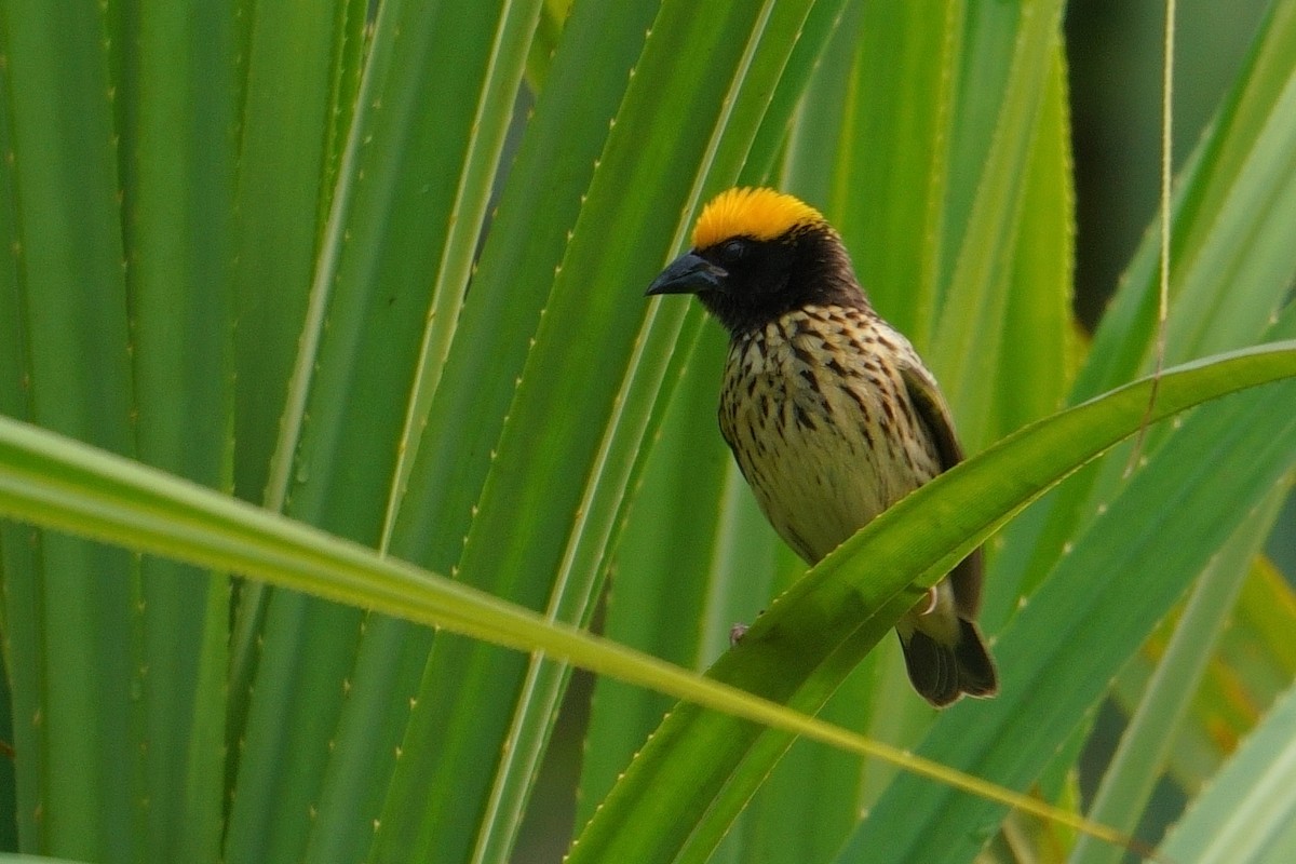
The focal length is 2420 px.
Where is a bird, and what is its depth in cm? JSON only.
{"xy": [829, 408], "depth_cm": 54.4}
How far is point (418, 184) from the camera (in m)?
0.38
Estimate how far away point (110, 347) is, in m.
0.37
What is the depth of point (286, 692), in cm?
37.0
